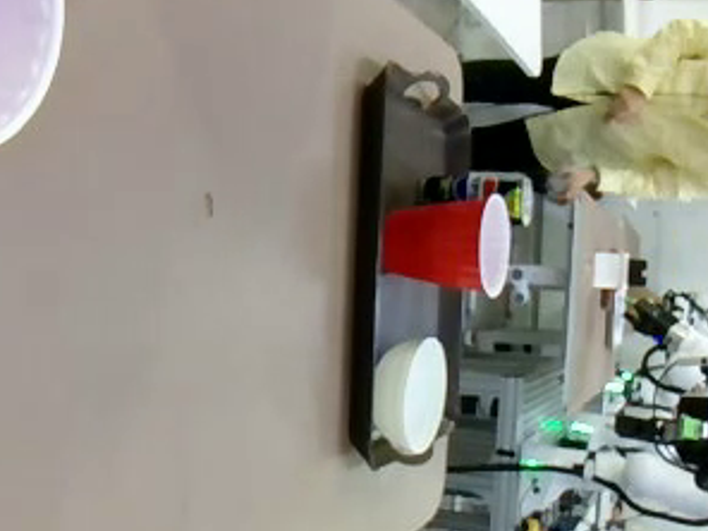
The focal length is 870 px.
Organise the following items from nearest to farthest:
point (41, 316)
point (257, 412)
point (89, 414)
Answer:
point (41, 316)
point (89, 414)
point (257, 412)

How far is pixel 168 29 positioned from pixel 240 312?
0.21m

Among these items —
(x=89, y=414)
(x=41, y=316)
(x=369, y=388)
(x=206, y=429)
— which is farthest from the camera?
(x=369, y=388)

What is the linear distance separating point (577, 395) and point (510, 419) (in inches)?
8.65

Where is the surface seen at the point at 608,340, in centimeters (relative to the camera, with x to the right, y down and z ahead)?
(87.8, 24.8, 289.7)

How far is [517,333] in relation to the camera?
10.450 ft

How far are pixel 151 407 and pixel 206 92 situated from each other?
0.692 ft

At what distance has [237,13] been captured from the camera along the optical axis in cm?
59.8

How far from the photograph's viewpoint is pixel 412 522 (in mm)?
999

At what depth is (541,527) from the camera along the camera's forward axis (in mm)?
2518

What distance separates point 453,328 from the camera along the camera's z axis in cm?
104.1

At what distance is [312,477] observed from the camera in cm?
73.5

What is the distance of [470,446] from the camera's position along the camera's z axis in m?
2.78

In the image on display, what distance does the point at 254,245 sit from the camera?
635 millimetres

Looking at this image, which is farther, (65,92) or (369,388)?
(369,388)

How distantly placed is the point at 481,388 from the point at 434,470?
147.3 cm

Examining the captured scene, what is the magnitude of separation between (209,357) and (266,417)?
101 mm

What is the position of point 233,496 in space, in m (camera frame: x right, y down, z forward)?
(-0.089, 0.169, 0.616)

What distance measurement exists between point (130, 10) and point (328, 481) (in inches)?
18.18

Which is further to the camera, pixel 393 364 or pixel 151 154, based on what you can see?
pixel 393 364

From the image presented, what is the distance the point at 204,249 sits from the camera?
0.57m

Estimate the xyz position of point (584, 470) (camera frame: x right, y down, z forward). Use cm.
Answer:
(75.0, 64.9, 268.3)

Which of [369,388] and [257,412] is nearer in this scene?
[257,412]
